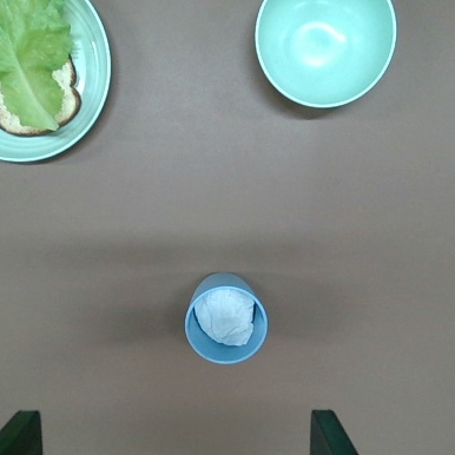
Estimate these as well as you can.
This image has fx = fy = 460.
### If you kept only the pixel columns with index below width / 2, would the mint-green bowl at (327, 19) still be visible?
no

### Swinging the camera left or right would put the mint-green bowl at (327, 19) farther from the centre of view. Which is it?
left

